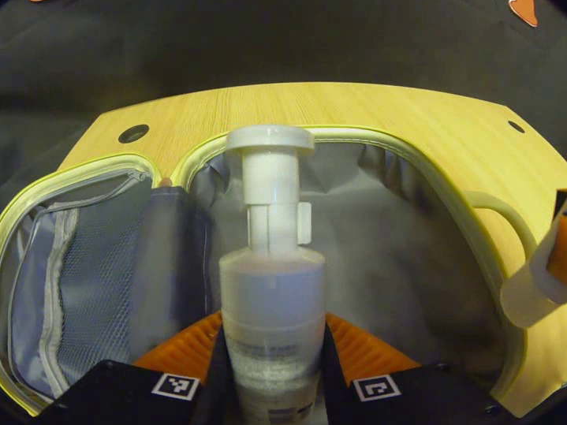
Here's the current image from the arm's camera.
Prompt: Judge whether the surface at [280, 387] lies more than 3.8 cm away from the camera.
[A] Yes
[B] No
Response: A

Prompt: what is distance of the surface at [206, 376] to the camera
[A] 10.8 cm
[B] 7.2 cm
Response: B

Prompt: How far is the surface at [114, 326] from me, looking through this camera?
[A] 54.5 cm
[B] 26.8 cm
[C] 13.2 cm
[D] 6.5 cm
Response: C

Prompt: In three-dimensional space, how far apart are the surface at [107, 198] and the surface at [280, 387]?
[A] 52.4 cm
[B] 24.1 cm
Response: B

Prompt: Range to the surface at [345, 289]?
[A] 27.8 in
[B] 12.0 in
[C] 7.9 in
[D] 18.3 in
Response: C

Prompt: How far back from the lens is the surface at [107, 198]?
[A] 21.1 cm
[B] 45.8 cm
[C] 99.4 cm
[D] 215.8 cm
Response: A

